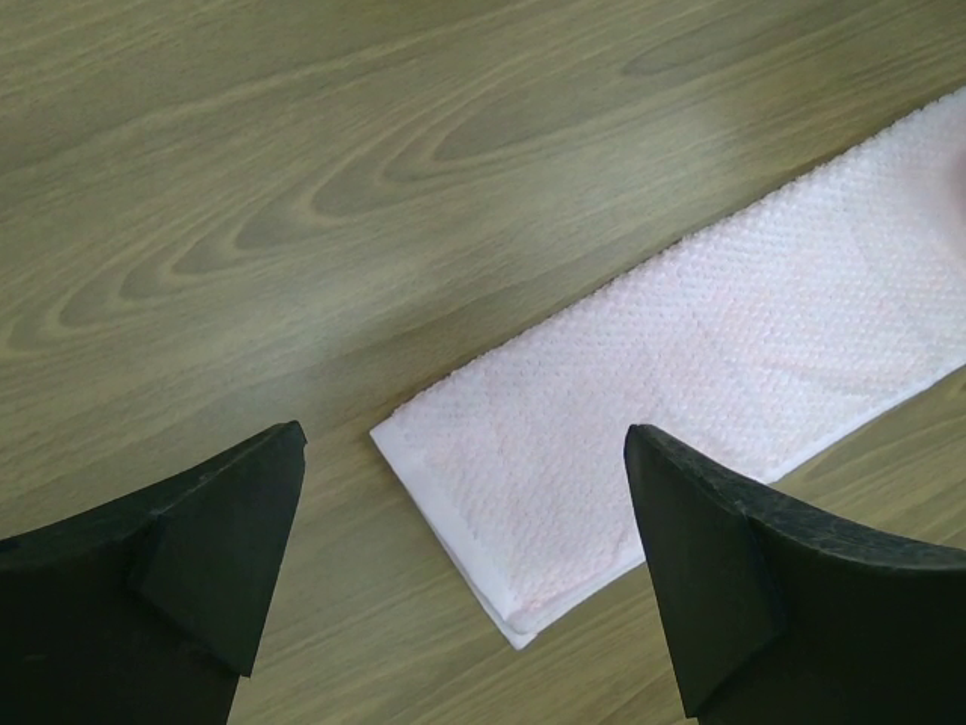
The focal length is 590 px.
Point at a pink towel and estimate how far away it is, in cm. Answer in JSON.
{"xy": [779, 328], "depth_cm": 28.2}
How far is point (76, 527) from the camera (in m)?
0.084
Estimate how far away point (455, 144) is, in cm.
25.8
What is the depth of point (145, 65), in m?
0.239
